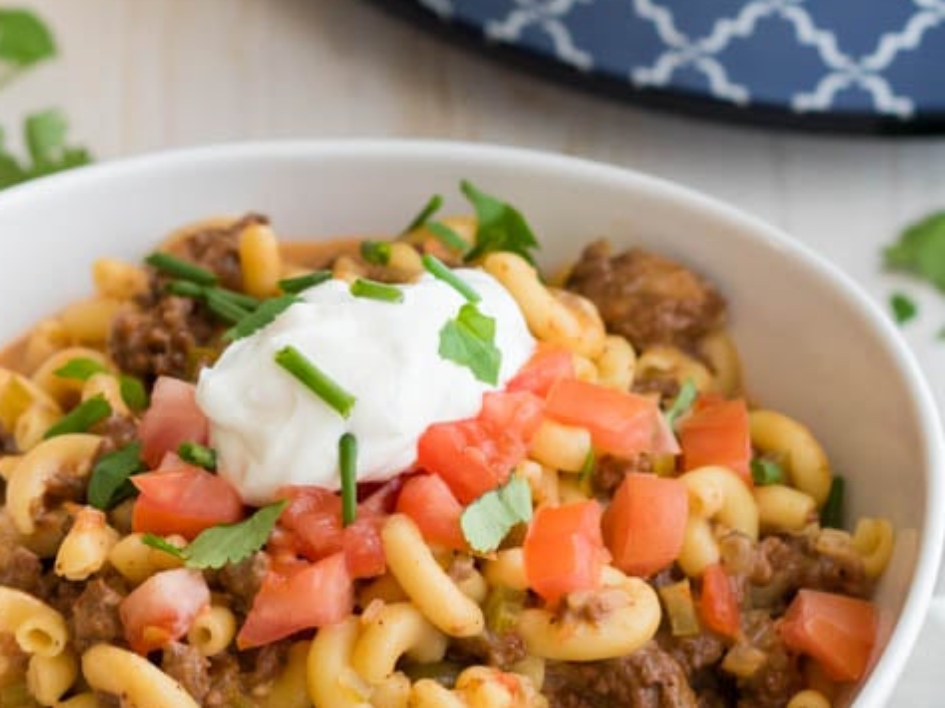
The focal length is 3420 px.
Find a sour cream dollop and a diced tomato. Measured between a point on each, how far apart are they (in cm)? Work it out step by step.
Sour cream dollop: pixel (365, 367), depth ~ 48.9 cm
Diced tomato: pixel (483, 443), depth ~ 49.4 cm
Difference in the image plane ~ 2.0 cm
Depth difference = 49.4 - 48.9 = 0.5 cm
Distance = sqrt(difference in the image plane**2 + depth difference**2) = sqrt(2.0**2 + 0.5**2) = 2.1 cm
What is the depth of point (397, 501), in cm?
49.1
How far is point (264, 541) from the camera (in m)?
0.482
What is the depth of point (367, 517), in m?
0.488
